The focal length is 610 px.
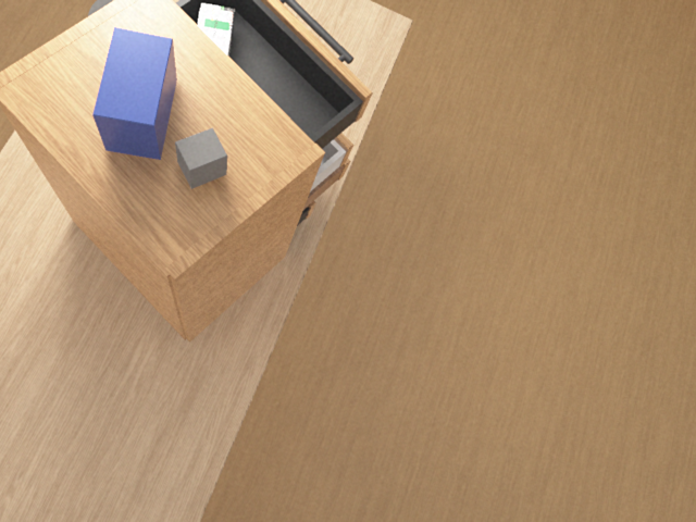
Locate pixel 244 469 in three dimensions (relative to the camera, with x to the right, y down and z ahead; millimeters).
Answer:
(-294, 587, 1720)

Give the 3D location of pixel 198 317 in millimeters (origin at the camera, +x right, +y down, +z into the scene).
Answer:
(-220, 82, 893)

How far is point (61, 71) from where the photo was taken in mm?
660

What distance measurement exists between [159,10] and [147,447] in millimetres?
644

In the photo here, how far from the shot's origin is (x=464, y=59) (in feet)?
7.468

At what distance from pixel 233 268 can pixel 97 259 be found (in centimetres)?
34.4

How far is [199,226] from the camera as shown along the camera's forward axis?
644mm

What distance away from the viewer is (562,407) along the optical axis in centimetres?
197.2

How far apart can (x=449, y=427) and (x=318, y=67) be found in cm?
138.4

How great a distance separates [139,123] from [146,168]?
0.077 metres

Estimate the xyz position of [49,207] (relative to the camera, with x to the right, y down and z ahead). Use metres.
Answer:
(-0.509, -0.092, 1.029)

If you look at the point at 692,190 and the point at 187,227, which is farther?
the point at 692,190

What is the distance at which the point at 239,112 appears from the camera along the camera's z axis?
2.265ft

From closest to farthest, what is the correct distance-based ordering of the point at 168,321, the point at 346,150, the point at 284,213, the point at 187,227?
1. the point at 187,227
2. the point at 284,213
3. the point at 346,150
4. the point at 168,321

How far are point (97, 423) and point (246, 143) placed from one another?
1.800 feet

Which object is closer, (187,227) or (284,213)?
(187,227)

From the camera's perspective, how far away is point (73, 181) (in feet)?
2.132

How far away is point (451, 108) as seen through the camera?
2204 mm

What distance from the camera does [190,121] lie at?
0.675 metres

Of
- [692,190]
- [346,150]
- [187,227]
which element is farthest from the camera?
[692,190]

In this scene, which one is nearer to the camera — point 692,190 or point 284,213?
point 284,213

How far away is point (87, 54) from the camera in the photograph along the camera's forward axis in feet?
2.203

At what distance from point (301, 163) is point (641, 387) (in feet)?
5.836
